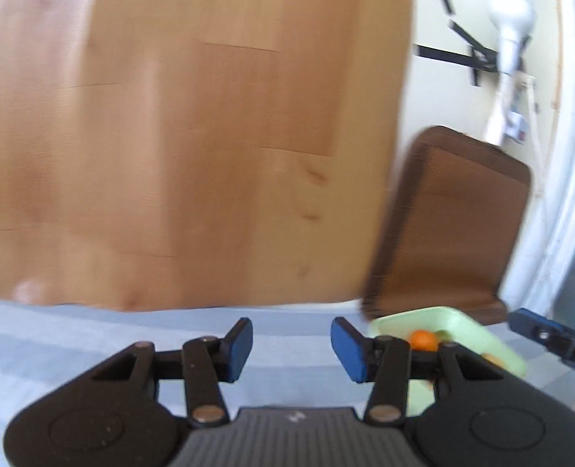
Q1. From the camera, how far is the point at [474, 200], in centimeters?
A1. 42.2 cm

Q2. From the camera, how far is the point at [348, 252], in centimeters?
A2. 42.6 cm

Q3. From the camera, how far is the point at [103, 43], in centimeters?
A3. 24.6 cm

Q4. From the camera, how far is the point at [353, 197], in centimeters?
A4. 39.4 cm

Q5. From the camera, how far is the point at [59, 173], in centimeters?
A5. 29.0 cm

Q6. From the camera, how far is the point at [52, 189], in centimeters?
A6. 29.3 cm

